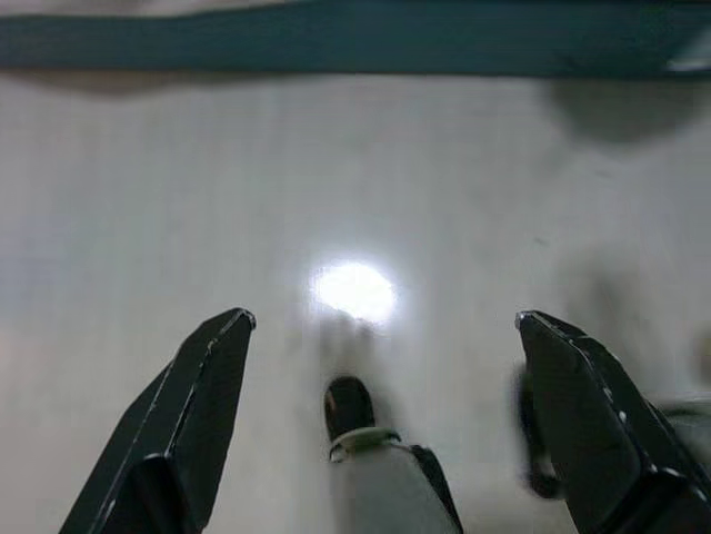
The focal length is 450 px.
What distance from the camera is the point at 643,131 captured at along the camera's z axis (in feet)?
2.72

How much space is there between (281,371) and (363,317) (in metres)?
0.14

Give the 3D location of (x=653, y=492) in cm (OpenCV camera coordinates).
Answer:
(4.4, 3.4, 6.7)

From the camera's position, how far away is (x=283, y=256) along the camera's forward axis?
0.68 meters

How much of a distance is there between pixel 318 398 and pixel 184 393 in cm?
59.9

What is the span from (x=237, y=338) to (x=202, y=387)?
0.02 m

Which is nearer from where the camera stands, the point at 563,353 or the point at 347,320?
the point at 563,353

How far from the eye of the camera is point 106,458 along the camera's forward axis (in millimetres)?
68

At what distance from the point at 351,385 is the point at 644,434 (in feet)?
1.82

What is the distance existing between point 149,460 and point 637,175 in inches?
36.71

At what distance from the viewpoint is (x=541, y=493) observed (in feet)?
2.02

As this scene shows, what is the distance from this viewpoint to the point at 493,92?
796 mm

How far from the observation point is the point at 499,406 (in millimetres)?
639

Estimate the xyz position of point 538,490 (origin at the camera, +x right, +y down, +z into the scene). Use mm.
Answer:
(245, 313, 615)

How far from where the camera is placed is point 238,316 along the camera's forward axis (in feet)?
0.35

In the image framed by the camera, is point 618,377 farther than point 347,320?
No

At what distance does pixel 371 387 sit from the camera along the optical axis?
650 mm

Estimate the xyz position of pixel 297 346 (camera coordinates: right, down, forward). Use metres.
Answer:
(-0.091, 0.124, 0.661)

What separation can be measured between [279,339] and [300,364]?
0.05 m

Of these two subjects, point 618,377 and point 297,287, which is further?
point 297,287

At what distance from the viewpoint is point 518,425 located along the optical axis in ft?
2.08
